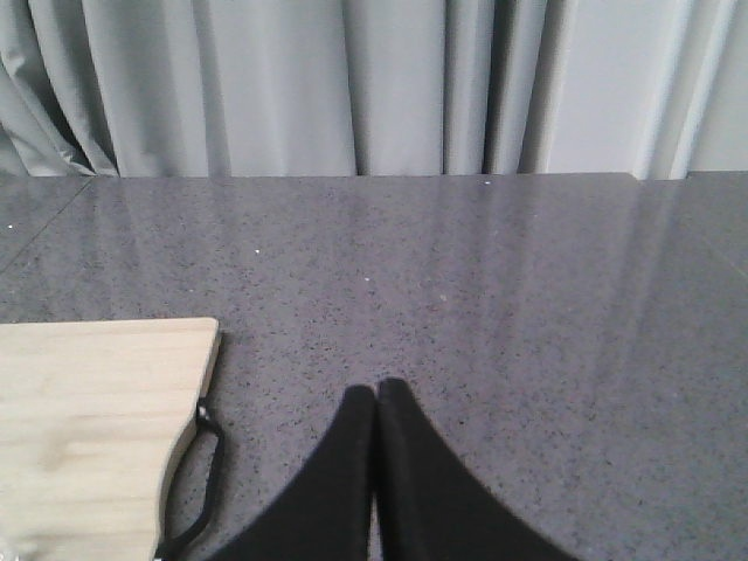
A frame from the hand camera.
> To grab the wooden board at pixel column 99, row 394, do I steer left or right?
Left
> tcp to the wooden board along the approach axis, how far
212 millimeters
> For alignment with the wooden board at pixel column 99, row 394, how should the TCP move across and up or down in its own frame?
Left by 171 millimeters, down by 129 millimeters
